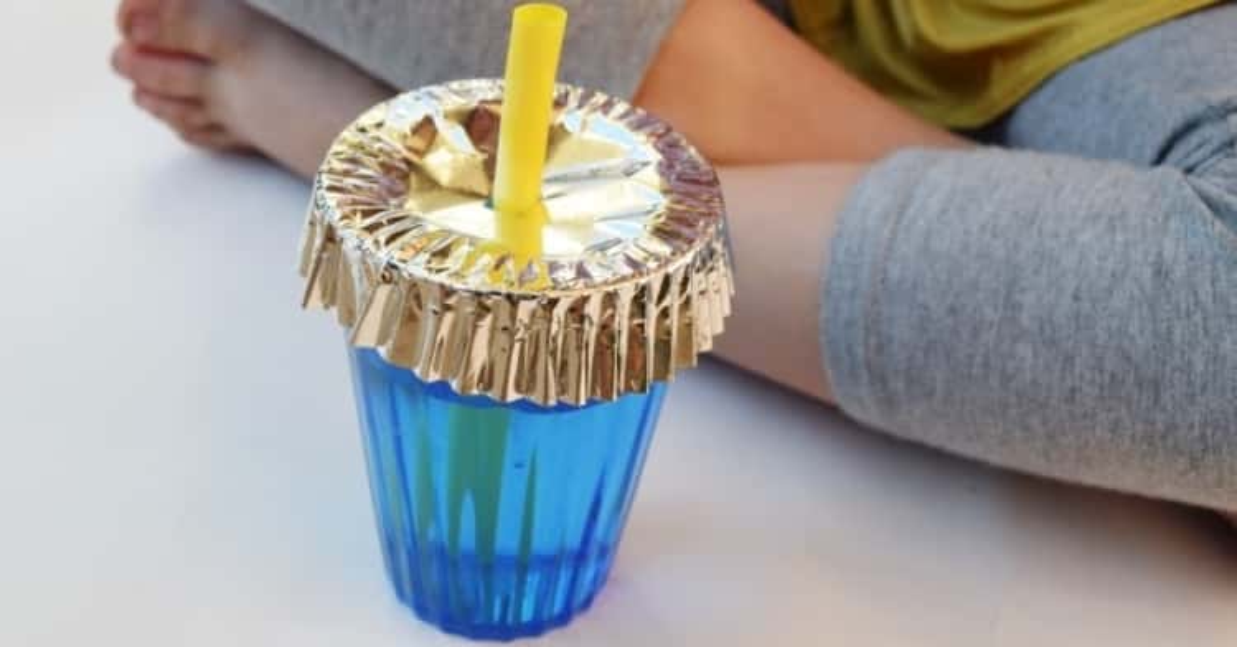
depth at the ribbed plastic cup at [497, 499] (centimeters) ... 53.7
